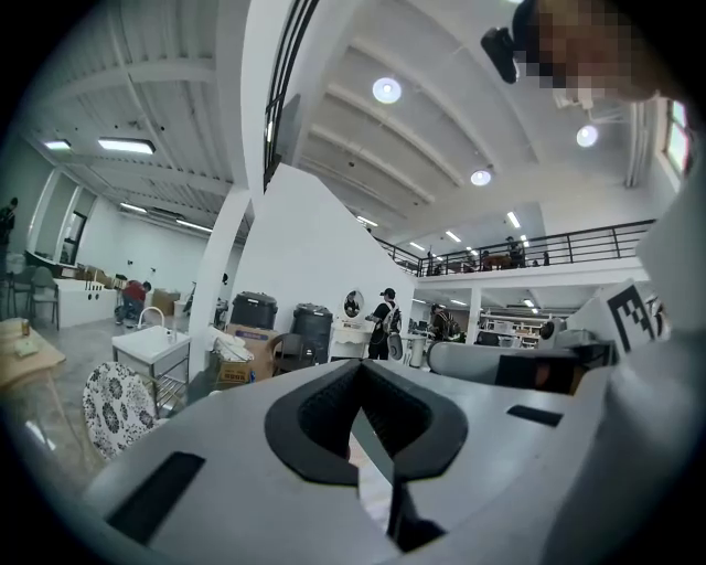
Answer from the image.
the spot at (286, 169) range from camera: 2.73 metres.
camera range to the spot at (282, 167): 2.70 metres.
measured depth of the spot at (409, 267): 6.49 metres.
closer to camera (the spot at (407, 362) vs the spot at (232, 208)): The spot at (232, 208).
